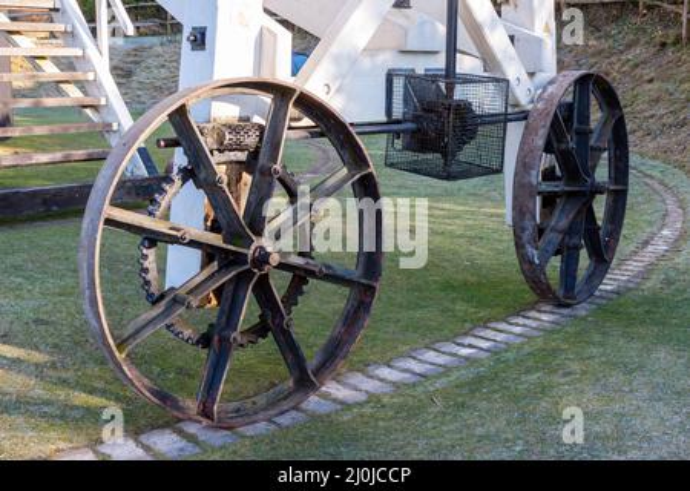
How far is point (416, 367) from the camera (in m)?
4.36
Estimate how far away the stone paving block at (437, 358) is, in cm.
449.2
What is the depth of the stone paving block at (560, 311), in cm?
528.9
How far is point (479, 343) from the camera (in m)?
4.71
